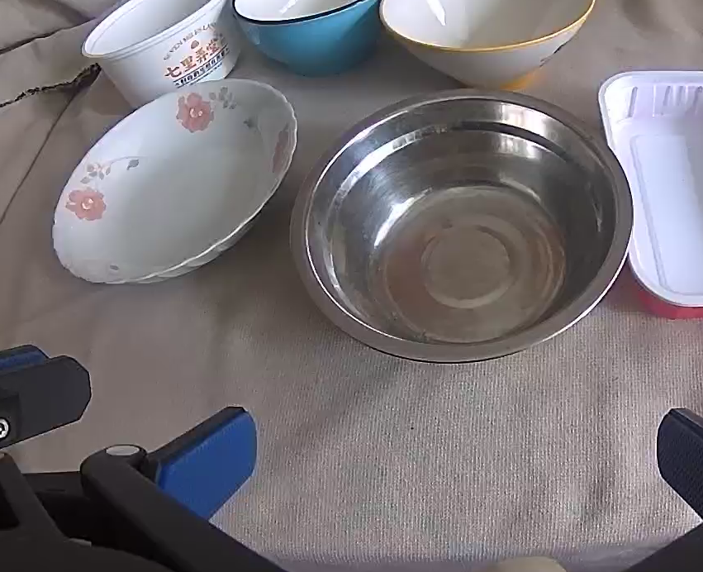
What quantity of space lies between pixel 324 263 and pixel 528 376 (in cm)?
12.2

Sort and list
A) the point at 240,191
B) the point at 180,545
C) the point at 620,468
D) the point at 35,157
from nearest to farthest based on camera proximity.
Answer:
1. the point at 180,545
2. the point at 620,468
3. the point at 240,191
4. the point at 35,157

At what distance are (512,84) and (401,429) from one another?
0.869 feet

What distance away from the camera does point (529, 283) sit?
0.33 metres

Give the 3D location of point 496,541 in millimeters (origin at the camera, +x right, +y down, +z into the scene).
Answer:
(66, 122, 270)

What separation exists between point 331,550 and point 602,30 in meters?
0.44

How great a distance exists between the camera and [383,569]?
0.28 meters

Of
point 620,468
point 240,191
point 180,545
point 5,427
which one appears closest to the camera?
point 180,545

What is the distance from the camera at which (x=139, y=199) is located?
453 millimetres

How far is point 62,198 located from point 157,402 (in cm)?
18.1

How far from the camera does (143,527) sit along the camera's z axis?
2.69 inches

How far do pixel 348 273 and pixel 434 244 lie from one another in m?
0.06

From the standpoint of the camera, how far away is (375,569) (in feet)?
0.91

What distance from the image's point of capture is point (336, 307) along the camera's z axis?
298 mm

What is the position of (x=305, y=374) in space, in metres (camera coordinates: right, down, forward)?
(-0.026, 0.049, 0.341)

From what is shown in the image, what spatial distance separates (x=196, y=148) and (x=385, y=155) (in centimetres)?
17.9

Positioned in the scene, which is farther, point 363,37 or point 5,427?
point 363,37

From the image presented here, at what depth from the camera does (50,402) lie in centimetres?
15.5

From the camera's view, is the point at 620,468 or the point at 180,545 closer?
the point at 180,545

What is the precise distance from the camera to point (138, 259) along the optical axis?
1.361ft

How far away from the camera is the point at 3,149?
1.994 feet

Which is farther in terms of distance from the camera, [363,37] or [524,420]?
[363,37]

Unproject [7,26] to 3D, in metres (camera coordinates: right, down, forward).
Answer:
(-0.518, -0.363, 0.741)
